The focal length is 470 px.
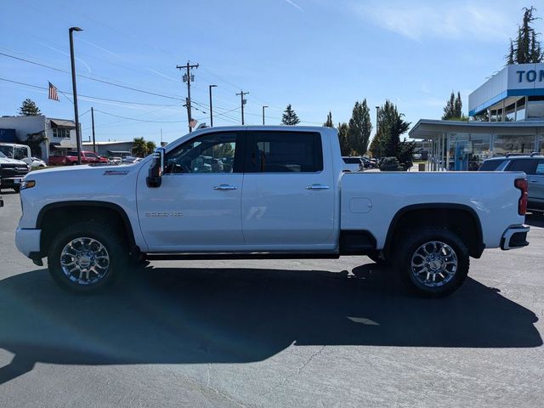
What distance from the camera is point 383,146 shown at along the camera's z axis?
45.3 m

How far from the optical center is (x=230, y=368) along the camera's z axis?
12.9 ft

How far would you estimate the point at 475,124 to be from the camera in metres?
25.3

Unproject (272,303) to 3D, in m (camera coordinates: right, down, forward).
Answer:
(0.01, 1.19, 5.61)

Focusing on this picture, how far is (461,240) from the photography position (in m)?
5.89

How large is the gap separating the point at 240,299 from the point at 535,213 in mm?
12858

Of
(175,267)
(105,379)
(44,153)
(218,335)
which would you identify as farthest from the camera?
(44,153)

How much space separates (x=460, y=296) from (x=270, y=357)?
9.85ft

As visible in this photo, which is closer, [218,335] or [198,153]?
[218,335]

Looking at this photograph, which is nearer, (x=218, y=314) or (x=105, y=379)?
(x=105, y=379)

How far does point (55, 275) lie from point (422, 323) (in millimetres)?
4304

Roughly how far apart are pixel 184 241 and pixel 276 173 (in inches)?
54.8

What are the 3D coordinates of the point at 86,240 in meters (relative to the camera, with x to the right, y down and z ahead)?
(-2.27, 0.44, 5.77)

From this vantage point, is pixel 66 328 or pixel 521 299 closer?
pixel 66 328

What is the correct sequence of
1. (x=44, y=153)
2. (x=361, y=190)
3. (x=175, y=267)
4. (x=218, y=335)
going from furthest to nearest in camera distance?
(x=44, y=153) → (x=175, y=267) → (x=361, y=190) → (x=218, y=335)

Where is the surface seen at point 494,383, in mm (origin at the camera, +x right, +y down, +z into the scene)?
(1731, 1400, 3676)

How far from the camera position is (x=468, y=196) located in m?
5.65

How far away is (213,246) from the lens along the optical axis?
227 inches

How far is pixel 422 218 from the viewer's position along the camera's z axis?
19.5 ft

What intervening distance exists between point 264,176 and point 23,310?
3137 millimetres

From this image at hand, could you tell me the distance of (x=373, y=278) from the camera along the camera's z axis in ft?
22.3

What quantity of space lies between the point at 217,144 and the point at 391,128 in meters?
38.5

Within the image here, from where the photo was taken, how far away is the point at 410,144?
41.9m
